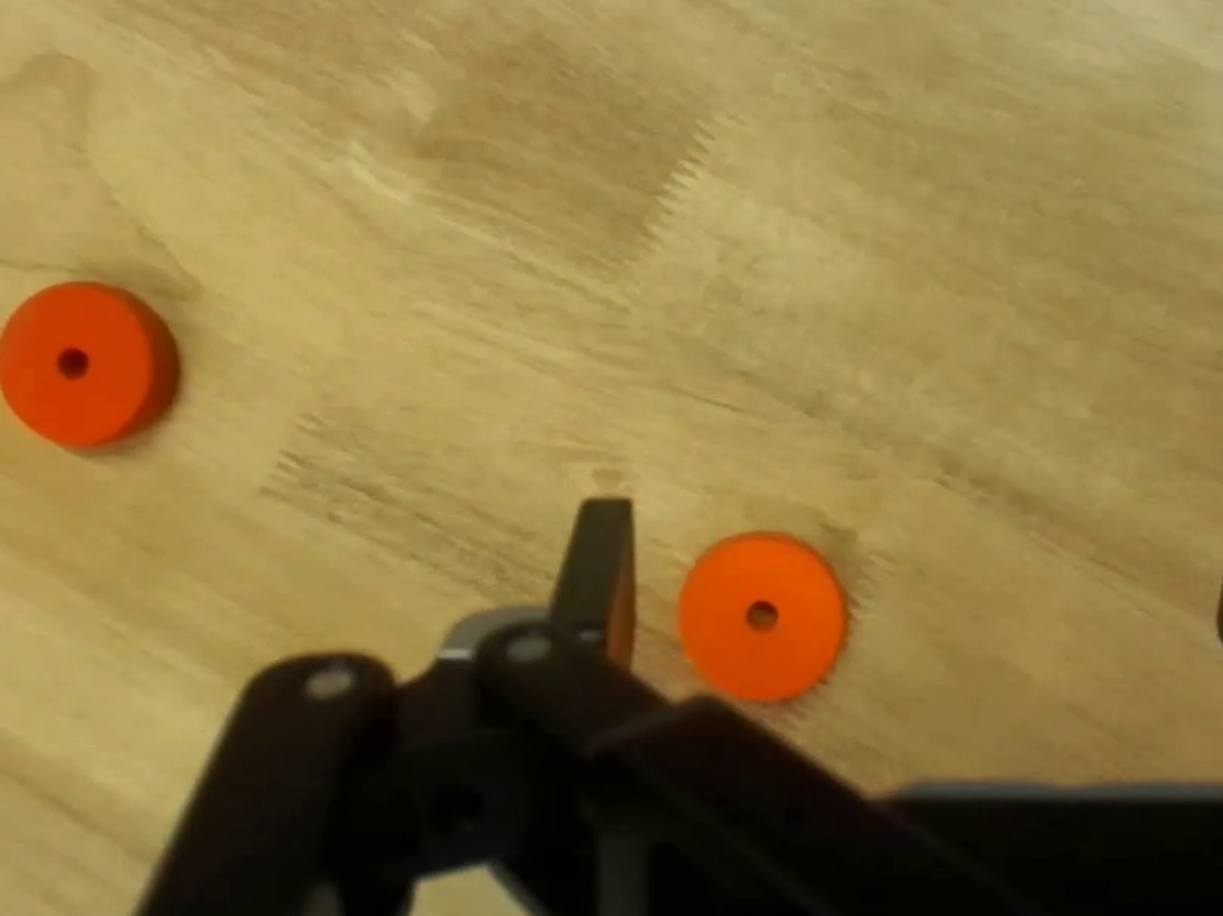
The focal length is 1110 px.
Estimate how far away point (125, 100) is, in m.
0.25
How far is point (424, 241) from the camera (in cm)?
25.3
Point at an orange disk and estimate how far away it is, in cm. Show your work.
Location: (765, 614)
Endpoints: (679, 616), (845, 616)
Apparent span = 845 - 679 = 166 px
Physical span ≈ 3.7 cm
Depth = focal length * physical span / apparent span = 1110 * 3.7 / 166 = 24.7 cm
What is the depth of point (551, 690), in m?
0.11
